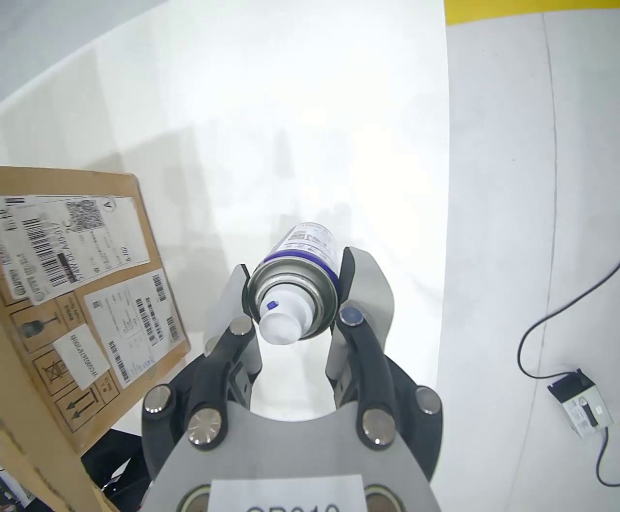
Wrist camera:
Please report the distance between the lens and the box seen at <72, 299>. [cm] Format: JSON
=> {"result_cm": 18.9}
So how far away from us is point <514, 43> in this picture, in cm? Format: JSON
=> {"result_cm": 60.5}
Compute the depth of point <314, 35> in camera coordinates. [cm] Format: JSON
=> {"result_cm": 18.8}
